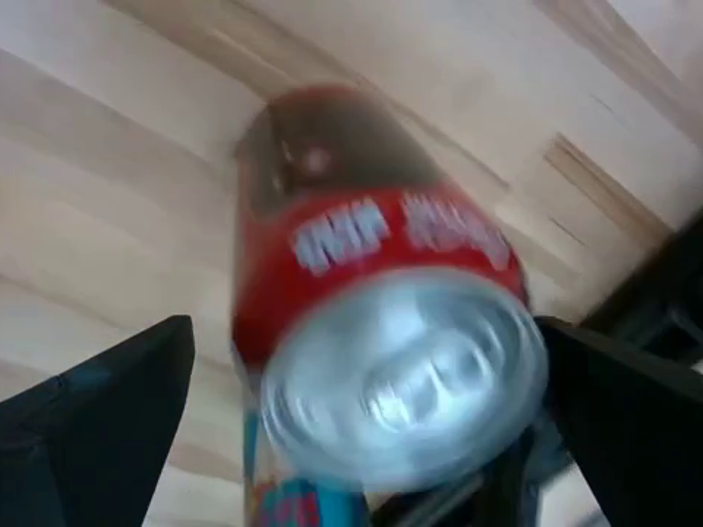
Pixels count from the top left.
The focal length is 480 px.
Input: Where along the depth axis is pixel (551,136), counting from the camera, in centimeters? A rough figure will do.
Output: 20 centimeters.
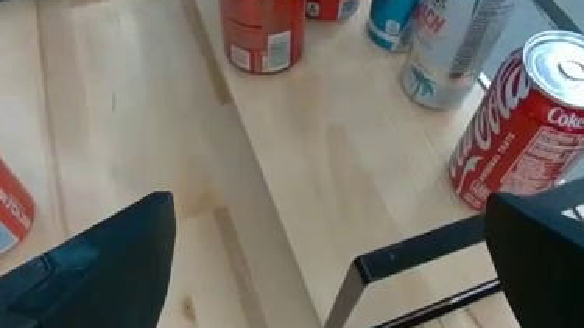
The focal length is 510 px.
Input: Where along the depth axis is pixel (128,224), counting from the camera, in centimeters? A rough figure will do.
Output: 9 centimeters.
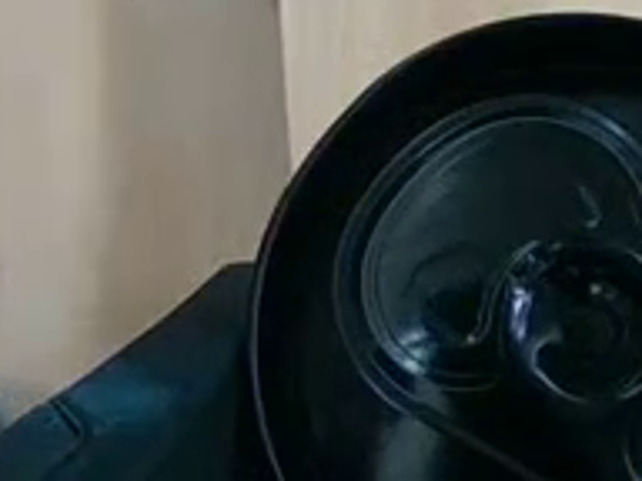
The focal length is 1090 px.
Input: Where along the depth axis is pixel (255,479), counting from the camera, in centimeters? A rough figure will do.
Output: 9 centimeters.
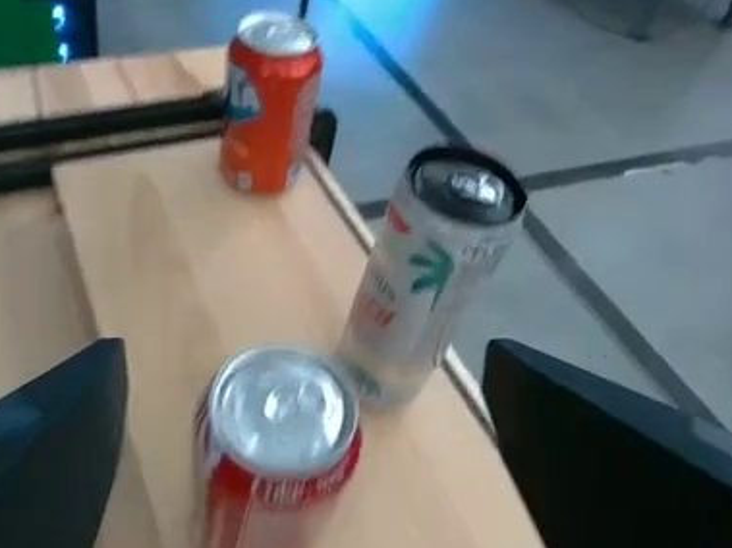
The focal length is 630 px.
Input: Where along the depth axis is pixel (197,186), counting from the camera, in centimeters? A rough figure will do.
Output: 47 centimeters.
